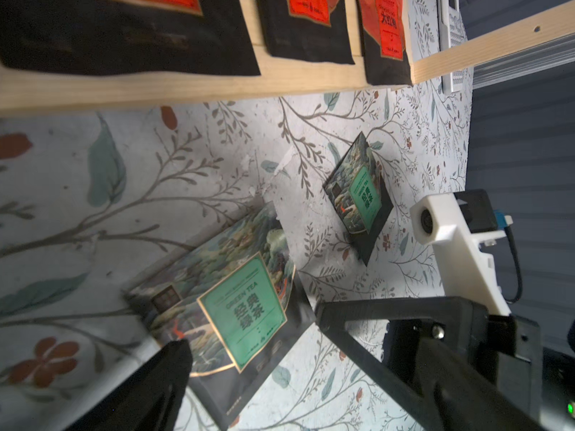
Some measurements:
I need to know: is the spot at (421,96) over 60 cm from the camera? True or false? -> False.
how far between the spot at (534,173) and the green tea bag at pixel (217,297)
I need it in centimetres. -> Estimated: 69.2 cm.
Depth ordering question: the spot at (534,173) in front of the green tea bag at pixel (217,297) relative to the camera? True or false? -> False.
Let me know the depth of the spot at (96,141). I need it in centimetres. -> Somewhere near 9.3 cm.
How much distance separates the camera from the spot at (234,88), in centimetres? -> Somewhere near 10.4 cm.
